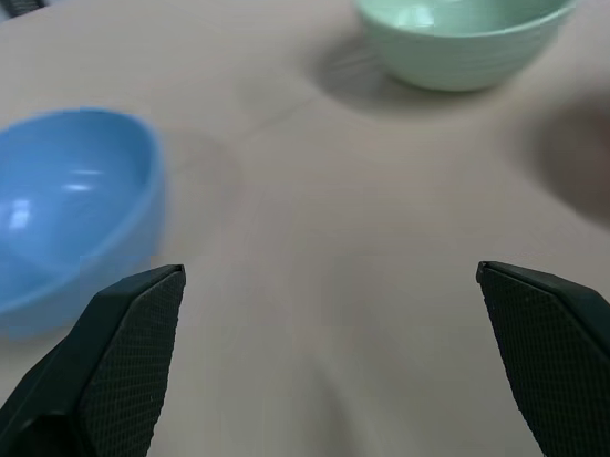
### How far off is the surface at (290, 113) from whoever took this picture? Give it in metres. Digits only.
0.308

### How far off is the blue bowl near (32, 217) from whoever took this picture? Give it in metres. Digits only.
0.254

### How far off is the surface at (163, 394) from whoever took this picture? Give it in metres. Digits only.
0.083

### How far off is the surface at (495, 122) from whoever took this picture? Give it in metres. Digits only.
0.267

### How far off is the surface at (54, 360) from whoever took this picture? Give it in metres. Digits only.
0.060

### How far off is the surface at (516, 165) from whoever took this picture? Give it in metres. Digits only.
0.242

